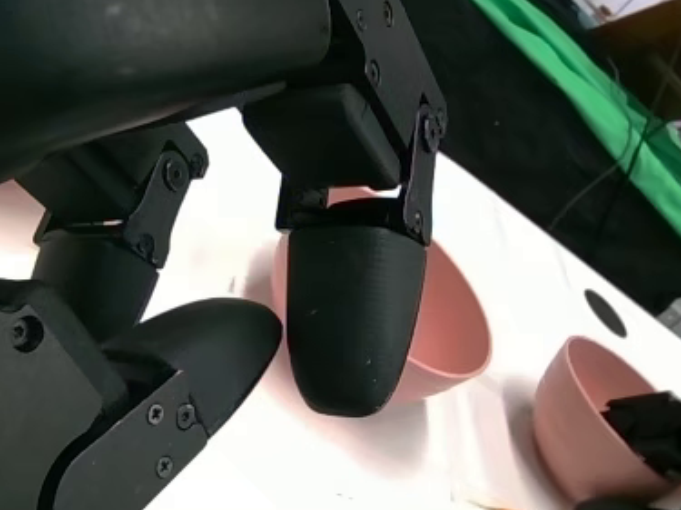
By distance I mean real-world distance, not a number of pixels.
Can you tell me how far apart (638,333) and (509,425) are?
36.5 centimetres

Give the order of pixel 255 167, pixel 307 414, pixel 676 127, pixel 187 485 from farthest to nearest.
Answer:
pixel 676 127 > pixel 255 167 > pixel 307 414 > pixel 187 485

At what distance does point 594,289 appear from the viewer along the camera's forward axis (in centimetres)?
72.8

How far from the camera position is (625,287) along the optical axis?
1091 millimetres

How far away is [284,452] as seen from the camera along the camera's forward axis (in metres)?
0.292

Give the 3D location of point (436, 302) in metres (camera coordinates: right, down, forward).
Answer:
(0.050, 0.025, 0.379)

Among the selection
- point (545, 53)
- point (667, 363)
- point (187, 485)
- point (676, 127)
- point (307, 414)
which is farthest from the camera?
point (676, 127)

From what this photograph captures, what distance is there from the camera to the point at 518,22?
35.18 inches

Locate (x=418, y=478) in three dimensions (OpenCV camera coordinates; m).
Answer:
(0.037, 0.105, 0.340)

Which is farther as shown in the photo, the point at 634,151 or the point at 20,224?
the point at 634,151

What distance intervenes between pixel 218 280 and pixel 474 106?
0.649 meters

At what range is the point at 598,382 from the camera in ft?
1.517

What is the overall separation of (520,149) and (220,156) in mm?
619

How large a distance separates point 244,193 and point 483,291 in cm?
22.0

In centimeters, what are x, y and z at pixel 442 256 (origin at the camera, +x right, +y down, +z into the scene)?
(5.3, 0.1, 37.8)

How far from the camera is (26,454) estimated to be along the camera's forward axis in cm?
8.8

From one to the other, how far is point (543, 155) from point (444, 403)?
2.076 feet

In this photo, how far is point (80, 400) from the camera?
9.4 centimetres

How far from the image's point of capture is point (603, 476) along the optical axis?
1.248 ft

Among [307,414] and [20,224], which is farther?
[307,414]

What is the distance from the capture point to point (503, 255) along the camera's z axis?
62.2 centimetres

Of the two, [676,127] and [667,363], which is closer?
[667,363]

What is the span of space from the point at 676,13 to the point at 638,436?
0.923 metres
